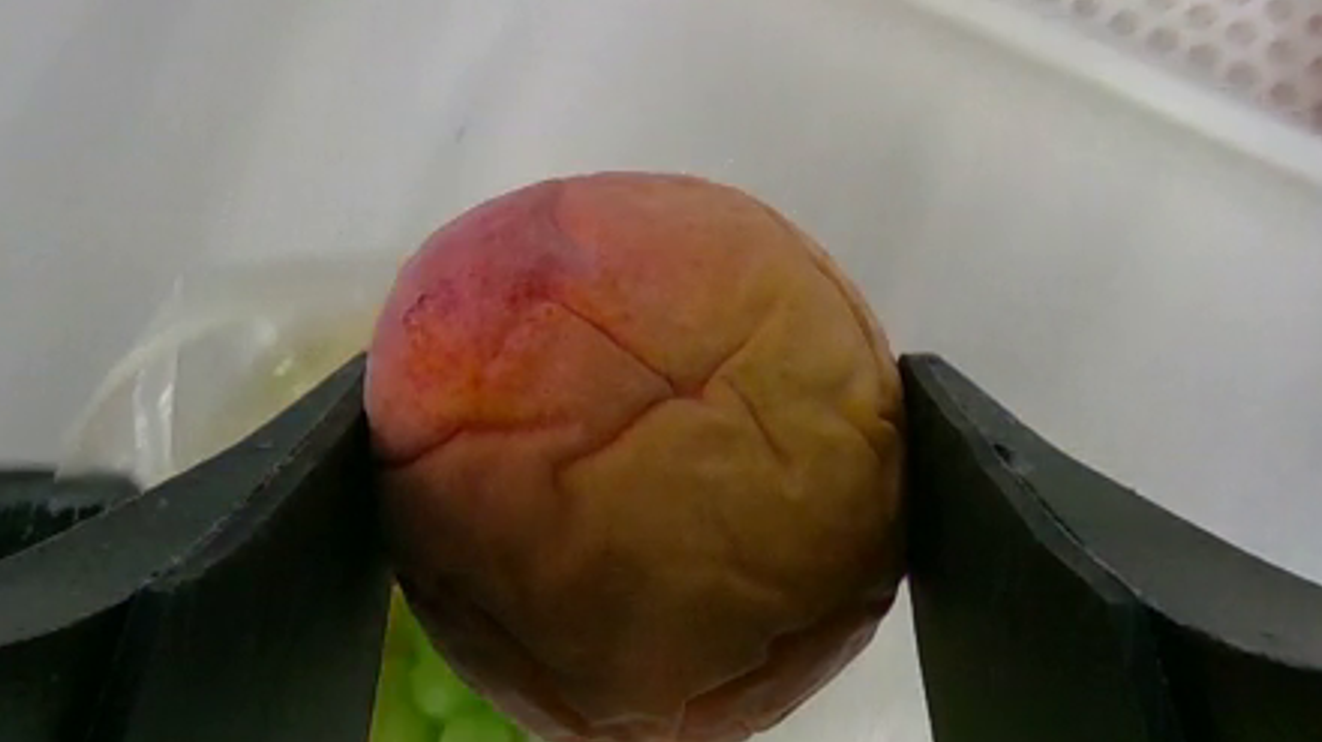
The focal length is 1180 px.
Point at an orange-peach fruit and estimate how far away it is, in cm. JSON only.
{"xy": [635, 410], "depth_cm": 10.9}
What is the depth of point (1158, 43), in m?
0.335
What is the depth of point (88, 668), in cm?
6.4
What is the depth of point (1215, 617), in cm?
7.1
